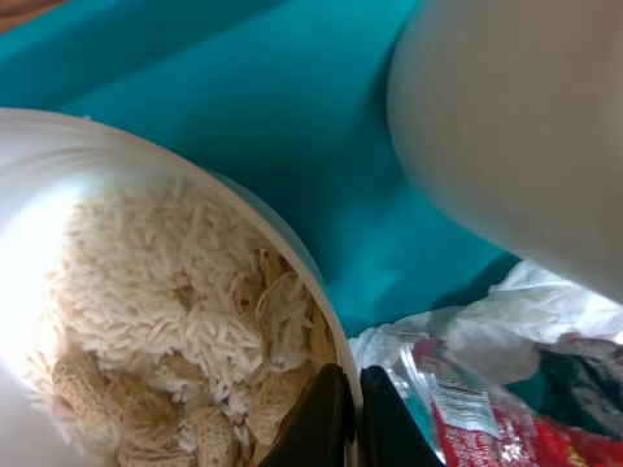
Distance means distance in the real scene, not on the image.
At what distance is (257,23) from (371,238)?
62 mm

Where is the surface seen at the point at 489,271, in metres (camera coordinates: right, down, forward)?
(0.051, 0.011, 0.117)

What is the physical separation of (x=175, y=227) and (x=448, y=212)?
69 mm

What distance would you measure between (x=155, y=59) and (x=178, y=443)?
98mm

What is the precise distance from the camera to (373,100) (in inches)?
4.25

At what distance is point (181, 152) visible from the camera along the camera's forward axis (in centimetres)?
11.7

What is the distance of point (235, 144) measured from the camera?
115mm

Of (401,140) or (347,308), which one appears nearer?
(401,140)

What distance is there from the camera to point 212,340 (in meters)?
0.108

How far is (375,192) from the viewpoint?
0.115 metres

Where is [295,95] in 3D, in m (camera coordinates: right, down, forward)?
(-0.004, -0.036, 0.110)

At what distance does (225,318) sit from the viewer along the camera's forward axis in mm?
108

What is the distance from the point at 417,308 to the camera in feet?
0.401

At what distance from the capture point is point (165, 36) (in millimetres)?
106

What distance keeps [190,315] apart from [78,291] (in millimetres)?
30

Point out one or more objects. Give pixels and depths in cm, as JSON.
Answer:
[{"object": "white bowl", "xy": [3, 260], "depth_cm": 10.8}]
